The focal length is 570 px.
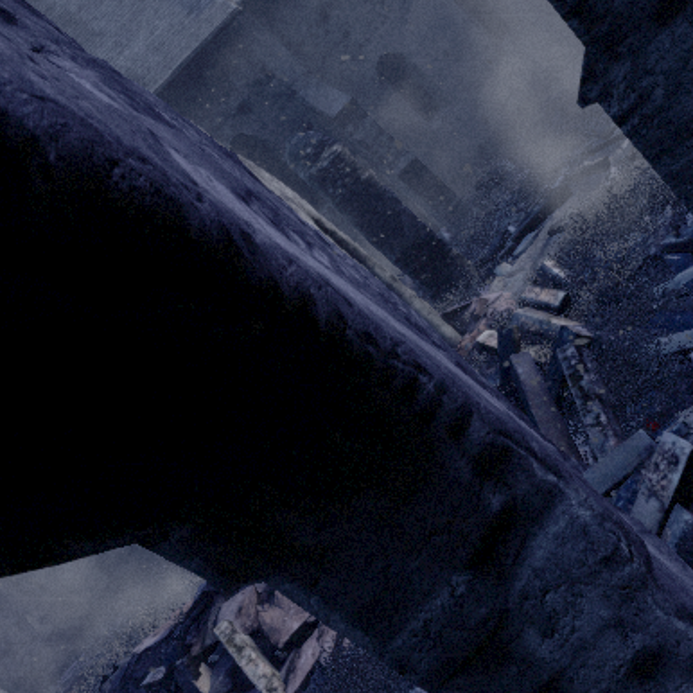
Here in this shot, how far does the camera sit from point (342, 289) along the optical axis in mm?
1674

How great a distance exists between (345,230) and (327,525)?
41.9 ft

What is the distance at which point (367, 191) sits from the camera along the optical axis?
9.71 metres

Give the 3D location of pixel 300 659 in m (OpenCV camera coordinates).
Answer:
(-0.37, 2.92, 6.00)

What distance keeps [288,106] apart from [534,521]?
1319 cm

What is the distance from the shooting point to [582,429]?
468 centimetres

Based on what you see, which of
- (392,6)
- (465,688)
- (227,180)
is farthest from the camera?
(392,6)

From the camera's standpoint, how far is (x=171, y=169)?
1068 mm

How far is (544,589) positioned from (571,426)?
3.10 m

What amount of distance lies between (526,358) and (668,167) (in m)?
2.20

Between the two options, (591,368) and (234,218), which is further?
(591,368)

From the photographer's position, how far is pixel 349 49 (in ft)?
44.5

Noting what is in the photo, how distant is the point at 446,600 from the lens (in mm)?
1898

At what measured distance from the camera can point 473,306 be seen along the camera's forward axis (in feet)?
27.2

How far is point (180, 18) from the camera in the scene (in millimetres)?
13190

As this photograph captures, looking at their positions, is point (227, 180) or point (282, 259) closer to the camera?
point (282, 259)

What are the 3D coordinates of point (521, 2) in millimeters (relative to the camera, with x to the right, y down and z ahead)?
(4596, -9084, 13665)

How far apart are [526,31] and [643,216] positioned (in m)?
10.7

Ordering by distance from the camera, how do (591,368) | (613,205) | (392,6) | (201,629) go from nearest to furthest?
1. (591,368)
2. (613,205)
3. (201,629)
4. (392,6)

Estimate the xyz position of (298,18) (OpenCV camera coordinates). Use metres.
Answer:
(-1.13, -7.98, 13.32)

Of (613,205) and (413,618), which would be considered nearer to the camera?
(413,618)

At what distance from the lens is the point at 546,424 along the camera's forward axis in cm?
459

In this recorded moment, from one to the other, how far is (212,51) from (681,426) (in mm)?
12968
